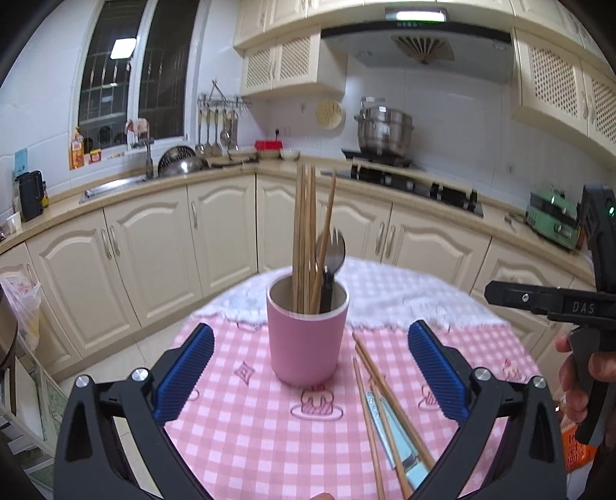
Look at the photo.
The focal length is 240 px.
Question: What's the straight distance from the surface at [342, 82] over to the fork near [333, 250]? Give it in millimetres. No need to be exact. Just the number.
Answer: 1526

Question: Let me know the depth of the steel pot. Give it in millimetres. No need to be exact. Just the number.
Answer: 948

Question: Where in the image can you see the pink checked tablecloth?
Answer: [250, 430]

Question: Give me the range from the camera to the surface at [183, 357]. Give it in millimetres. No need to be exact. Just the number.
Answer: 80

Question: Locate a pink cup and estimate the distance from the camera (millimetres).
Answer: [306, 340], 204 mm

